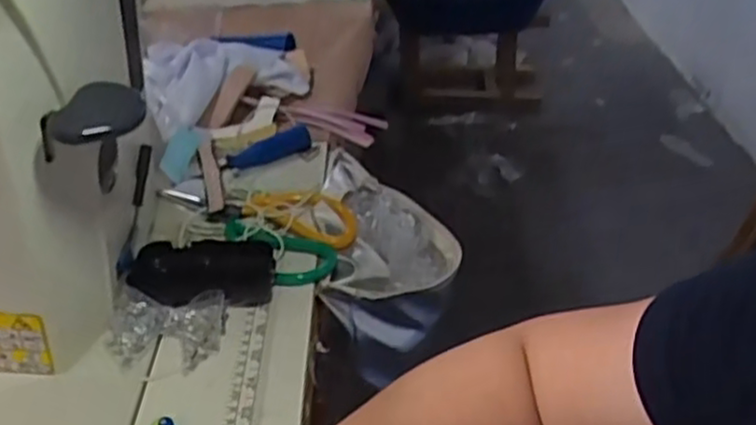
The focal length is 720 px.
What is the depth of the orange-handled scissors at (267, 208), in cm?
65.0
